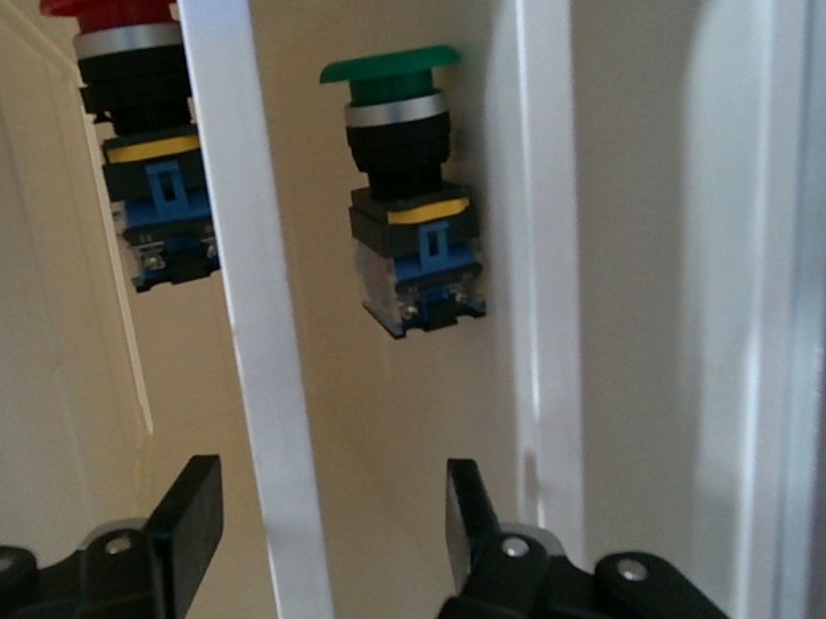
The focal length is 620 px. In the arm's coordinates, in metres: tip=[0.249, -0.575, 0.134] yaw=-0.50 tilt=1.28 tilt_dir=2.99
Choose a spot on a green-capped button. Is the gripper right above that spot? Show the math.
Green-capped button: at (398, 77)
Where the gripper would land: (682, 417)
Error right in the image ≈ -0.036 m
Error up in the image ≈ 0.105 m
Image right, in the arm's axes = (cos(yaw), sin(yaw)) = (cos(-0.50), sin(-0.50)) = (0.878, -0.479)
Image up, in the arm's axes = (-sin(yaw), cos(yaw)) = (0.479, 0.878)
Move = error right · image right + error up · image up = -0.036 · (0.878, -0.479) + 0.105 · (0.479, 0.878) = (0.019, 0.109) m
New position = tip + move = (0.249, -0.575) + (0.019, 0.109) = (0.268, -0.466) m
Length of the move = √(0.019² + 0.109²) = 0.111 m
Lined up (within 0.02 m)? 0.111 ≥ 0.02, so no
